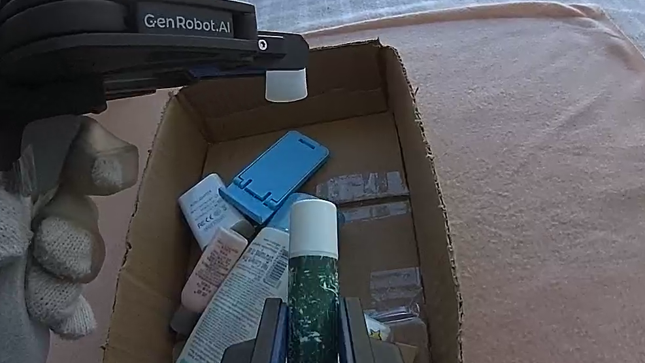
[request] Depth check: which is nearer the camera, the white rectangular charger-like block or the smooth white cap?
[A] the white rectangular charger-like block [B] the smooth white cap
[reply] [B]
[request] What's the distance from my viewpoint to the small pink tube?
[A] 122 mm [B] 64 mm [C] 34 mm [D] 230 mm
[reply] [D]
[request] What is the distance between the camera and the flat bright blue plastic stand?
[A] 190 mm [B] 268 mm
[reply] [B]
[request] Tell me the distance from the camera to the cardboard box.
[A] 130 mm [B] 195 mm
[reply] [B]
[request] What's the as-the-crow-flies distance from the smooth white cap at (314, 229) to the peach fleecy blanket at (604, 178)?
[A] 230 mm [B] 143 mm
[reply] [A]
